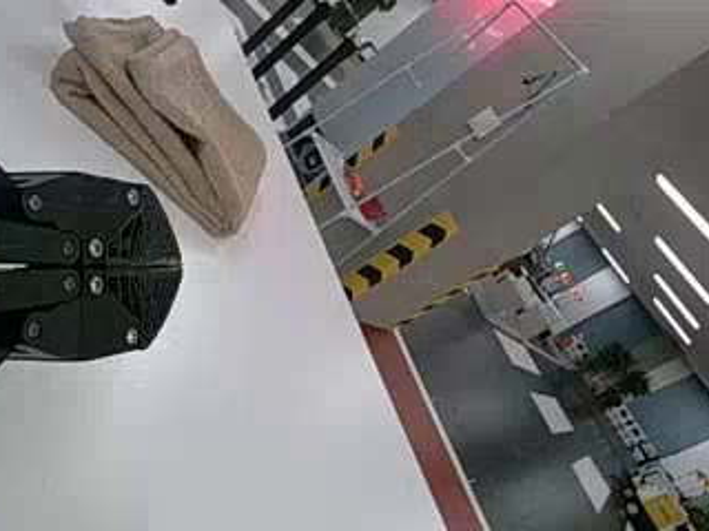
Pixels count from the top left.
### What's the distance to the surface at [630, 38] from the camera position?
Roughly 204.3 cm

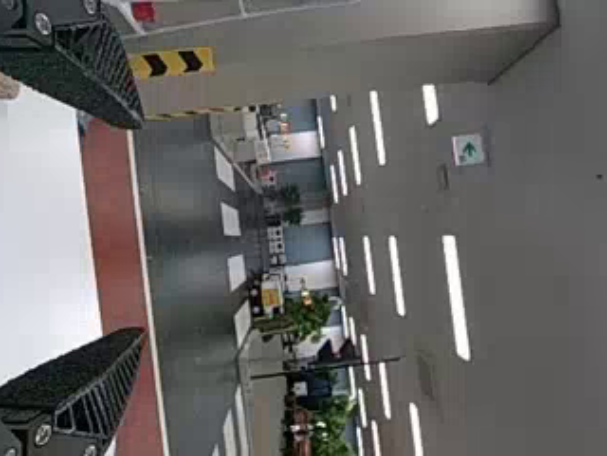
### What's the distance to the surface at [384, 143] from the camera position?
Roughly 644.7 cm

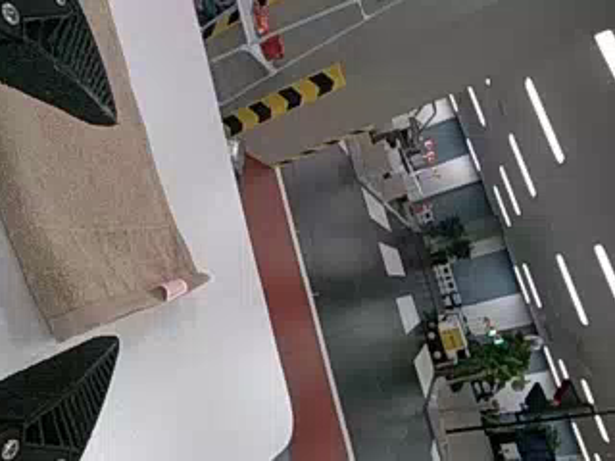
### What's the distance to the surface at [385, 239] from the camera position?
Roughly 737.2 cm

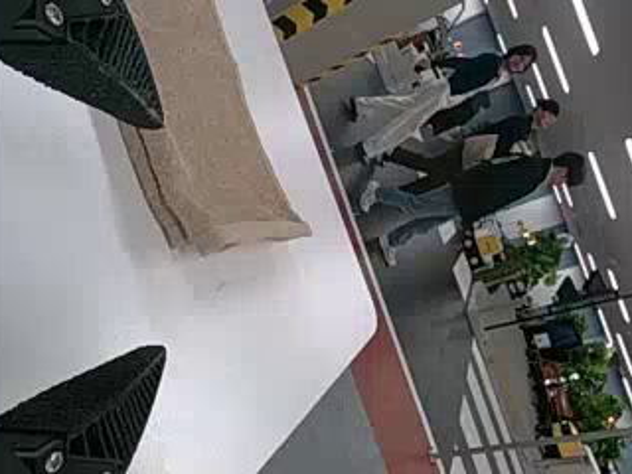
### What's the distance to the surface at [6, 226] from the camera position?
Roughly 24.1 cm

